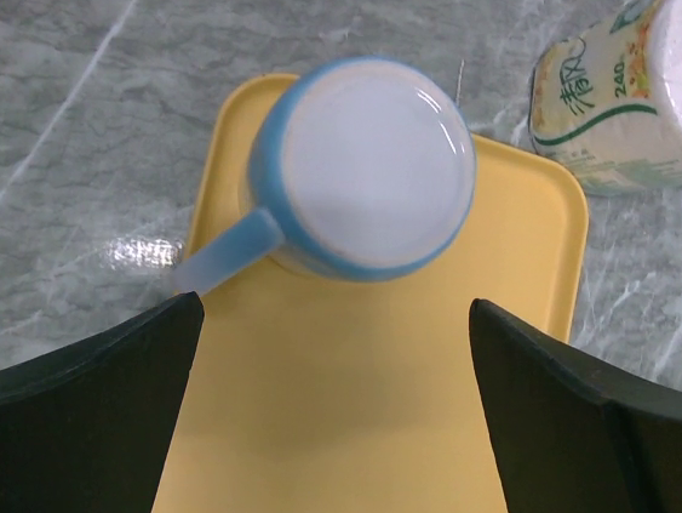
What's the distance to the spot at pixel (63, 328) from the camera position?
0.221 m
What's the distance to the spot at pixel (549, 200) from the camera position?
0.285 m
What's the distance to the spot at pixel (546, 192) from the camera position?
0.284 m
